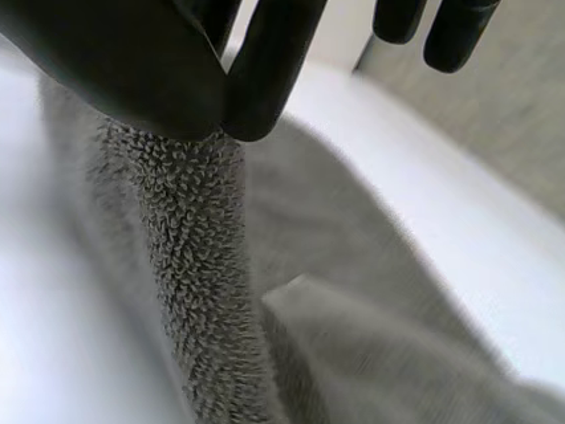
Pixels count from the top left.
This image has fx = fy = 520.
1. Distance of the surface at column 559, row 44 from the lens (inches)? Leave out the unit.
29.2
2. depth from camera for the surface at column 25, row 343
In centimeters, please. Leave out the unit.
20.2
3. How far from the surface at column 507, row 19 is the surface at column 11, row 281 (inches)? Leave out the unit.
32.0
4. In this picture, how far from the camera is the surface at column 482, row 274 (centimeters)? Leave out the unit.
47.8
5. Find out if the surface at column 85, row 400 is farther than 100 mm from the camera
yes
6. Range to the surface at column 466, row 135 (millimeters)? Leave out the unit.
851
